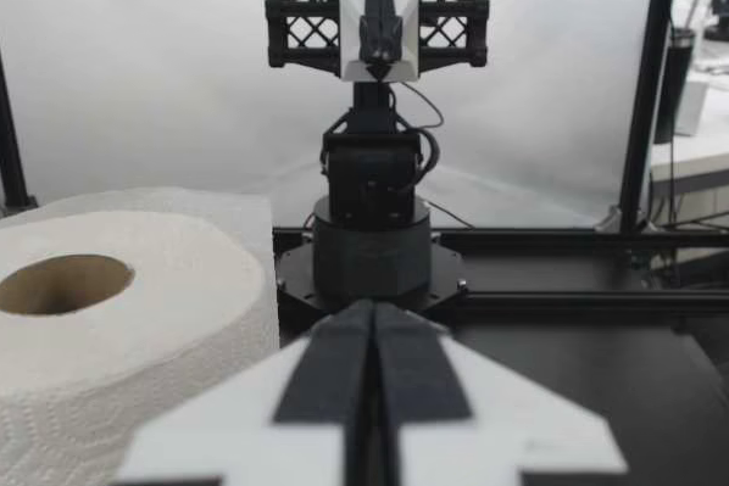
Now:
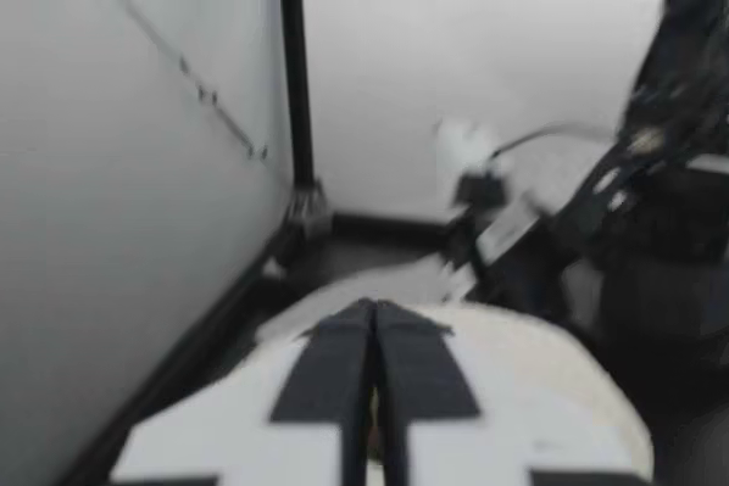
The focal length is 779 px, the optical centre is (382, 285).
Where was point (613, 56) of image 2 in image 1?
[307, 77]
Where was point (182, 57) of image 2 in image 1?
out of view
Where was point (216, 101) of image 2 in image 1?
out of view
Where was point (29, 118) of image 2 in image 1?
out of view
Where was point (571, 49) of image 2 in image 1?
[269, 72]
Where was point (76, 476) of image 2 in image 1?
out of view
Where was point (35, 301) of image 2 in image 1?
out of view
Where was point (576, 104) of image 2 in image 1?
[281, 121]
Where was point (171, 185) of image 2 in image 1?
out of view
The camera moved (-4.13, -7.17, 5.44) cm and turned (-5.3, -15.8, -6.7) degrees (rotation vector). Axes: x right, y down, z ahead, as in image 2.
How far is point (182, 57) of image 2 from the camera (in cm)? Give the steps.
In image 1: out of view, so can't triangulate
Depth ~ 58.4 cm
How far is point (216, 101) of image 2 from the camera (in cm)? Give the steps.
In image 1: out of view, so can't triangulate
Depth ~ 63.5 cm
